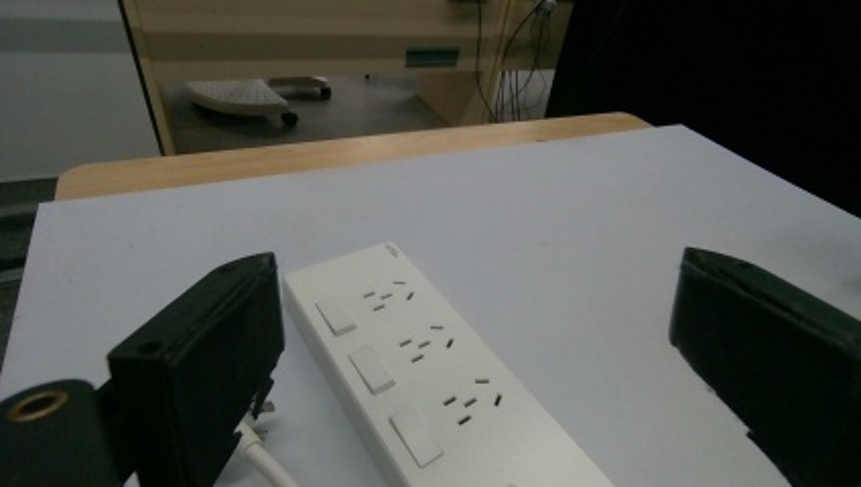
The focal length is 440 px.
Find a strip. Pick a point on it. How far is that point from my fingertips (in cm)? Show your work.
Where the fingertips would meet: pixel (468, 273), depth: about 11.4 cm
Strip: pixel (431, 382), depth: about 24.2 cm
Forward = object depth - fingertip depth = 24.2 - 11.4 = 12.8 cm
Right of the fingertips: about -0.9 cm
Down from the fingertips: about 6.9 cm
Distance = sqrt(forward^2 + right^2 + down^2) = sqrt(12.8^2 + (-0.9)^2 + 6.9^2) = 14.6 cm
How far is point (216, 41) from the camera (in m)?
1.27
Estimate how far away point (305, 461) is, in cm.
22.3
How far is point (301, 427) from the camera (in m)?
0.24
